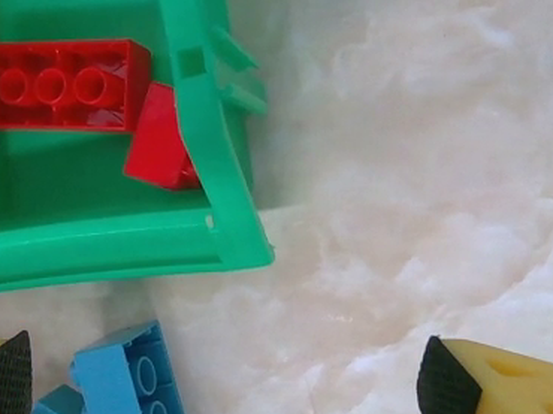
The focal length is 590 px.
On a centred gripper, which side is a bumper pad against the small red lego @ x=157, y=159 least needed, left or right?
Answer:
right
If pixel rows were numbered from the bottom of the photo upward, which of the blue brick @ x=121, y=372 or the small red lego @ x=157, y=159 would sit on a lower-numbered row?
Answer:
the blue brick
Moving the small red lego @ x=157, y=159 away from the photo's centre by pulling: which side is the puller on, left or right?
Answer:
left
